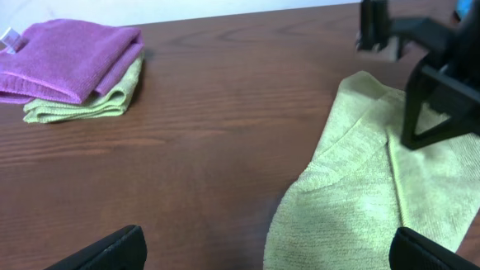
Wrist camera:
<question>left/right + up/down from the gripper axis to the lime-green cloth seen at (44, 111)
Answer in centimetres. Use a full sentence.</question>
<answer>In the gripper frame, pointing the fingers straight at the lime-green cloth seen at (44, 111) calls for a shift of 26.1 cm to the left and 2.9 cm down.</answer>
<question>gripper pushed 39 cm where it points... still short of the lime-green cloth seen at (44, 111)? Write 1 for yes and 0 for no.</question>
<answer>0</answer>
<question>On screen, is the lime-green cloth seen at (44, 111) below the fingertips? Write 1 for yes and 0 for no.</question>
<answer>0.</answer>
